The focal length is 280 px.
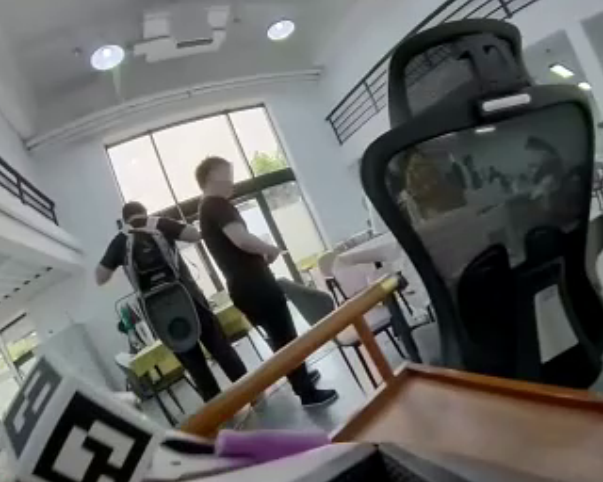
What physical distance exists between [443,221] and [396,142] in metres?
0.158

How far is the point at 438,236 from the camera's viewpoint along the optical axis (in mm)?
465

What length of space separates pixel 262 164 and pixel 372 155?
5492 mm

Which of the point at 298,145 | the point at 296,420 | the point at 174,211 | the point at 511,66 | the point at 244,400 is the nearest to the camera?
the point at 244,400

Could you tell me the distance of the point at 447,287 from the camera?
1.600 feet

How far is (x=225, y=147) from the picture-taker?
18.113 feet

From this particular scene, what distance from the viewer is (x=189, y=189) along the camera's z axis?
5.118 m

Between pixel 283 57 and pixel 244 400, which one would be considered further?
pixel 283 57

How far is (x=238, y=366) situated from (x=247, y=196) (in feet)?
12.279

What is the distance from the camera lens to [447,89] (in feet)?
1.346

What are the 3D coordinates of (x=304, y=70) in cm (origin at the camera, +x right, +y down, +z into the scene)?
(-6.8, -354.8, 581.9)

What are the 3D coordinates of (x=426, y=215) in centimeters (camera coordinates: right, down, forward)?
(20.9, -5.0, 45.7)

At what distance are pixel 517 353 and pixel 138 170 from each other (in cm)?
568.8

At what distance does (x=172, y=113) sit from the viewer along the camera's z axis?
5.037m

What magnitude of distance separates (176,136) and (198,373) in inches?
176.69

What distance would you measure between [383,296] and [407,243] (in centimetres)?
14.5

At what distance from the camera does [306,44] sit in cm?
551.3

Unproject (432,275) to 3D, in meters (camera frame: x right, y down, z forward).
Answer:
(0.238, 0.058, 0.482)

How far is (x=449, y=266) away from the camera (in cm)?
48.0

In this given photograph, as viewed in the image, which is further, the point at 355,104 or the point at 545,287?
the point at 355,104

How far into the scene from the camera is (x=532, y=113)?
0.382m

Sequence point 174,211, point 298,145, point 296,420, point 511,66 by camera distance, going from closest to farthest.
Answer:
point 511,66 → point 296,420 → point 174,211 → point 298,145

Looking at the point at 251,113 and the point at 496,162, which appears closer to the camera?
the point at 496,162
